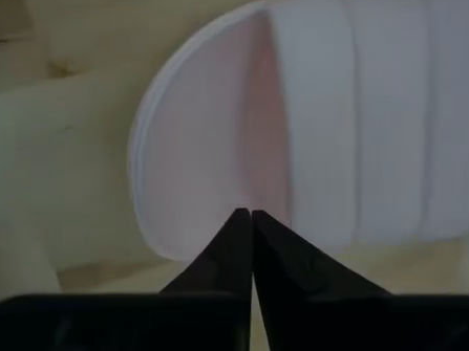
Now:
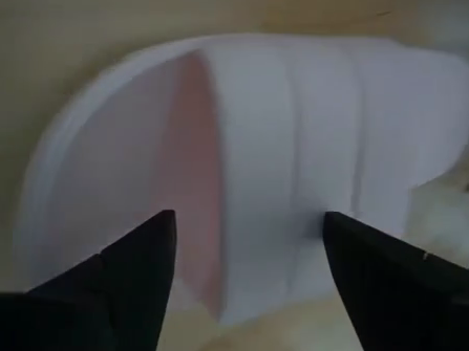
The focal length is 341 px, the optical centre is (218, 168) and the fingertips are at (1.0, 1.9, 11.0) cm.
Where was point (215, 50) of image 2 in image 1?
[279, 13]
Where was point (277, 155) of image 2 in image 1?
[335, 113]
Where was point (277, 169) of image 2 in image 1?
[336, 126]
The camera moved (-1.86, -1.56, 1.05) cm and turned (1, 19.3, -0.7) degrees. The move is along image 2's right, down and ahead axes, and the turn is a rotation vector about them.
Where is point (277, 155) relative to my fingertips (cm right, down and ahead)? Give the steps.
Same point in image 1: (335, 113)
Lens distortion: small
Corrected for the turn = (335, 113) rotated by (-1, -19.3, 0.7) degrees = (216, 123)
Shift in x = 216 - 277 = -61 px
Pixels from centre = 216 - 218 = -2 px
Depth = (focal length * move right - pixels from centre * move ahead) / shift = (341 * (-1.86) - (-2) * 1.05) / (-61) = (-634.26 - (-2.1)) / (-61) = -632.16 / (-61) = 10.4 cm
Right of the camera = (x - centre x) * depth / focal length = (277 - 218) * 10.4 / 341 = 1.8 cm
Down from the camera = (y - centre y) * depth / focal length = (155 - 168) * 10.4 / 341 = -0.4 cm
Offset = (right, down, depth) - fingertips = (1.8, -0.4, 10.4) - (1.0, 1.9, 11.0) = (0.8, -2.3, -0.6) cm
Would the fingertips close on that exact spot? no
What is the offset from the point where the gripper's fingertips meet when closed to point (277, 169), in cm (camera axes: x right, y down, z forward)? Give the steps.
Same point in image 1: (336, 126)
Lens distortion: small
Corrected for the turn = (336, 126) rotated by (-1, -19.3, 0.7) degrees = (217, 135)
Shift in x = 217 - 277 = -60 px
Pixels from centre = 217 - 218 = -1 px
Depth = (focal length * move right - pixels from centre * move ahead) / shift = (341 * (-1.86) - (-1) * 1.05) / (-60) = (-634.26 - (-1.05)) / (-60) = -633.21 / (-60) = 10.6 cm
Right of the camera = (x - centre x) * depth / focal length = (277 - 218) * 10.6 / 341 = 1.8 cm
Down from the camera = (y - centre y) * depth / focal length = (169 - 168) * 10.6 / 341 = 0.0 cm
Offset = (right, down, depth) - fingertips = (1.8, 0.0, 10.6) - (1.0, 1.9, 11.0) = (0.8, -1.9, -0.4) cm
Would the fingertips close on that exact spot? no
